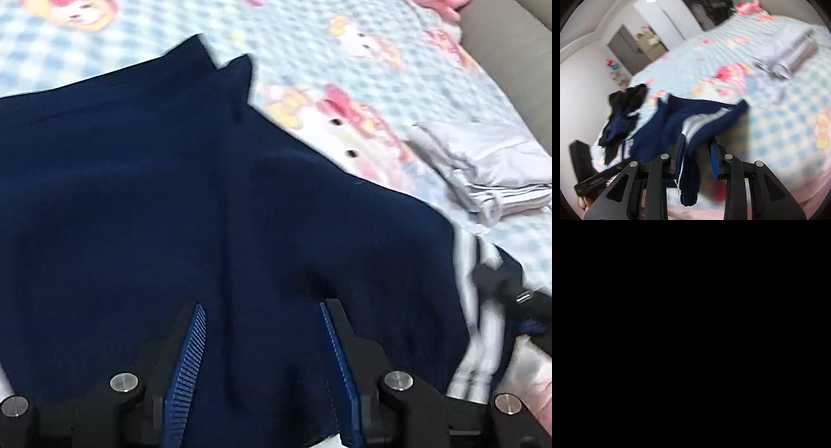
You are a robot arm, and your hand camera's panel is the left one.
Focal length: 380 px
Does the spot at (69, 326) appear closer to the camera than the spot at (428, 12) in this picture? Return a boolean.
True

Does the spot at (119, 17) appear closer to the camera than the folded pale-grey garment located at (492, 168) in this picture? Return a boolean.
True

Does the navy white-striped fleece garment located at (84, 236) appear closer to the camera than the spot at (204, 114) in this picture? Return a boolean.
True

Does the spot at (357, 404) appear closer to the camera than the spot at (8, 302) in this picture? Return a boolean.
True

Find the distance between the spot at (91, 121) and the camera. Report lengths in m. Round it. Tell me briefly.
About 0.20 metres.

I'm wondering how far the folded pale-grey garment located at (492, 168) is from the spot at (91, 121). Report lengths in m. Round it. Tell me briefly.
Somewhere around 0.40 metres.

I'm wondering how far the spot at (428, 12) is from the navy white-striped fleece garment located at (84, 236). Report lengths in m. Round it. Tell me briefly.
Best guess: 0.97 metres.

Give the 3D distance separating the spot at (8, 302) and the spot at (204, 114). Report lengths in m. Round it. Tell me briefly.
Roughly 0.16 metres in a straight line.

